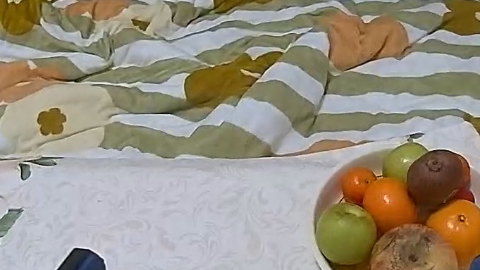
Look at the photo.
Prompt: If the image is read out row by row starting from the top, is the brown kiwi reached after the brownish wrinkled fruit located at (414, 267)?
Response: no

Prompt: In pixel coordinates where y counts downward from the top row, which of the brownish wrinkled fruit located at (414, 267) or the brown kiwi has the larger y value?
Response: the brownish wrinkled fruit

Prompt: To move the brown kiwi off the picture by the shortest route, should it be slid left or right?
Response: right

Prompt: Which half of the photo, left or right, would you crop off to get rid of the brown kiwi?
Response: right

